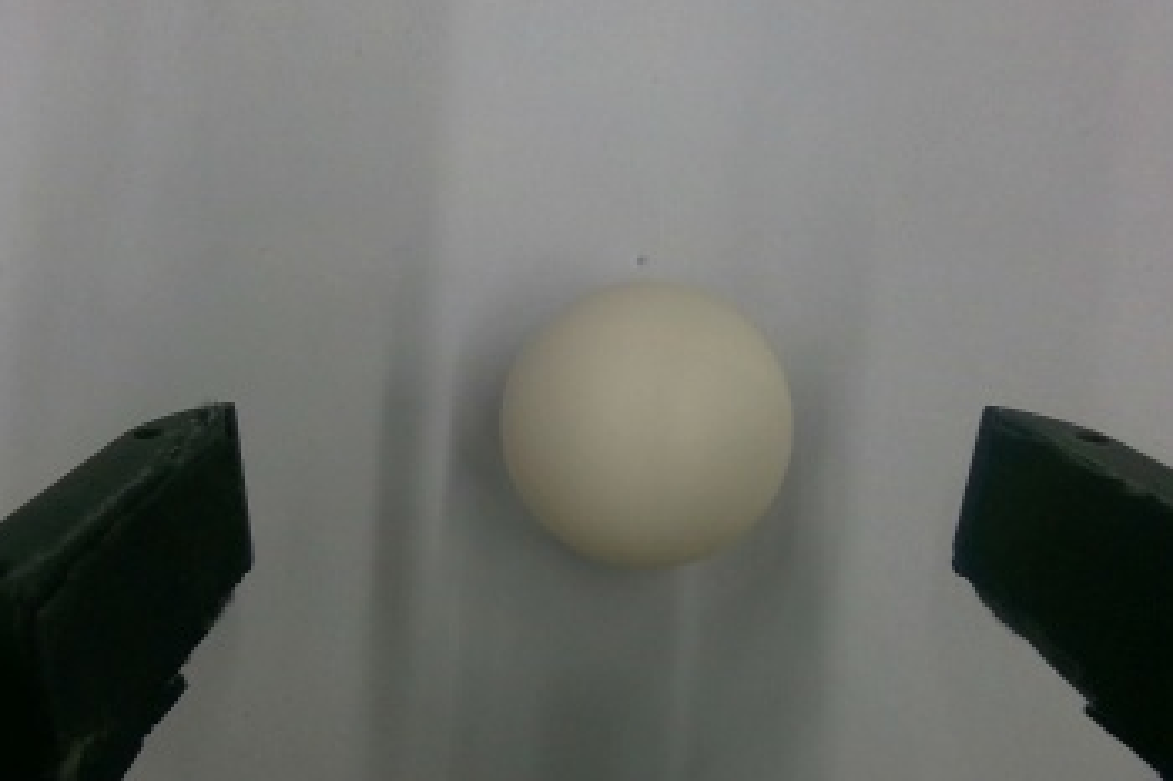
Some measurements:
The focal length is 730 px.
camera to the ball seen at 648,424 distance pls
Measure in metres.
0.088 metres.

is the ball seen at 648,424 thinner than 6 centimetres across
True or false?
True.

